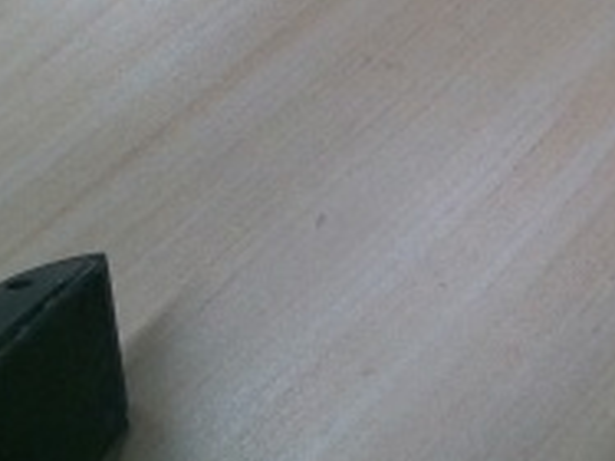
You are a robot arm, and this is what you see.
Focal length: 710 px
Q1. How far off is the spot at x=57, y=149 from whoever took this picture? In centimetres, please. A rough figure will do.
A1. 12 centimetres

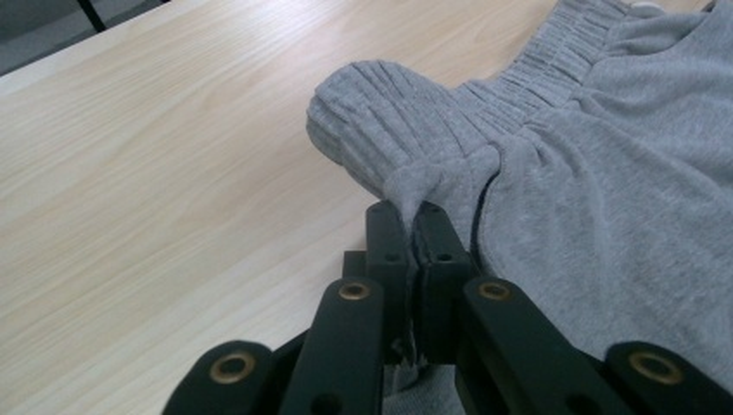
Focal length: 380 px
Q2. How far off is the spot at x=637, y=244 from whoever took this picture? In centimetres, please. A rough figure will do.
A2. 20 centimetres

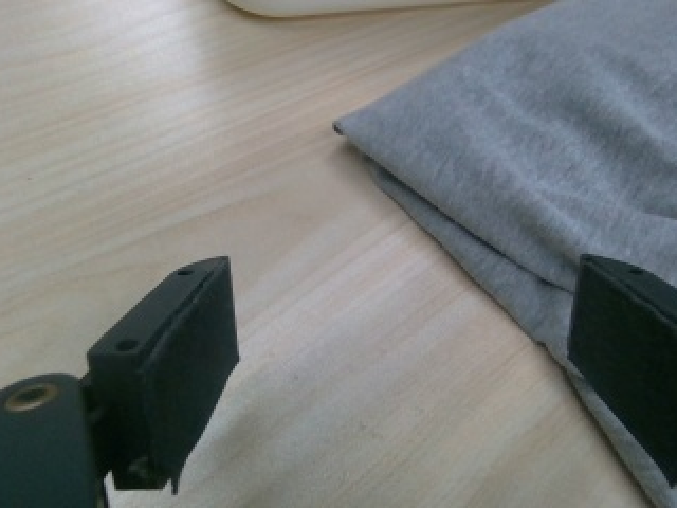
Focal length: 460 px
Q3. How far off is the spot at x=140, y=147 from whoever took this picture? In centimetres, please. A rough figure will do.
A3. 17 centimetres

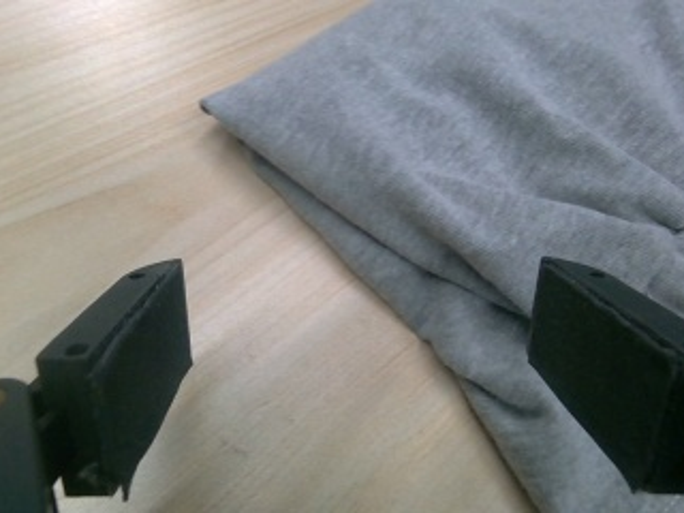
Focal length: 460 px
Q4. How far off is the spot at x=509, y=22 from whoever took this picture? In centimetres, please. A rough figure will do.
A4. 16 centimetres

